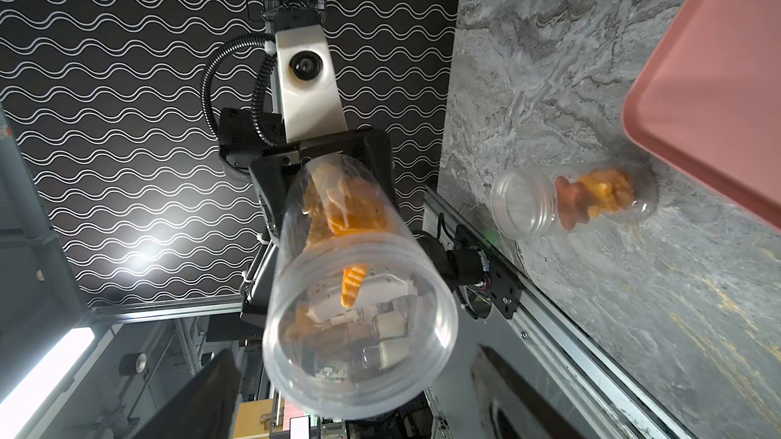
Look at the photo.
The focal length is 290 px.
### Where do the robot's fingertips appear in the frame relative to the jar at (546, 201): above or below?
Below

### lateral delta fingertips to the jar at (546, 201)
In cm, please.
right by 16.2

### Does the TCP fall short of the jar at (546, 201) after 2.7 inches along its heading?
Yes

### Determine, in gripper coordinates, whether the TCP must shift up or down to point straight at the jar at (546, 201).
down

